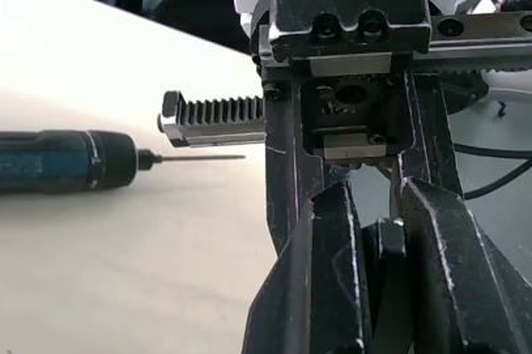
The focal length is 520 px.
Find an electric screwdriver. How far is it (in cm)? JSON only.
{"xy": [11, 163], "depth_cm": 27.2}
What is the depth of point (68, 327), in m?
0.243
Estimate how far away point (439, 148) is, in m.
0.120
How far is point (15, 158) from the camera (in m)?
0.275
